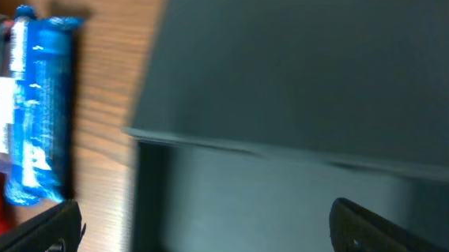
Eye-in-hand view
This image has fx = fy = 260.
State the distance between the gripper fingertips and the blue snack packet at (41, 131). 17.8 cm.
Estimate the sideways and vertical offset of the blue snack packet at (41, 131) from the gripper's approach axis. Left by 13.3 cm, down by 2.1 cm.
